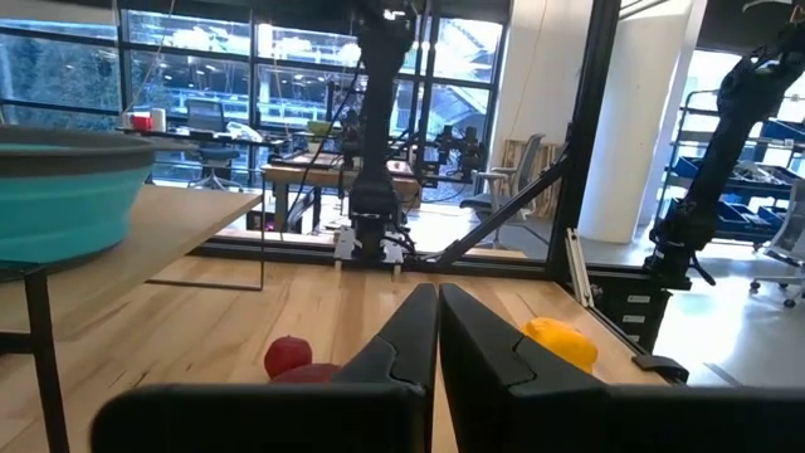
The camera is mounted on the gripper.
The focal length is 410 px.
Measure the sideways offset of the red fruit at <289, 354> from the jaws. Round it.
12 centimetres left

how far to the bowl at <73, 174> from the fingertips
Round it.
about 25 centimetres

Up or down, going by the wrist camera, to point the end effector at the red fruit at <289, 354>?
down

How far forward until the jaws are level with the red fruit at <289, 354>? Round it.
about 23 centimetres

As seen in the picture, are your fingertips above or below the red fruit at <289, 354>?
above

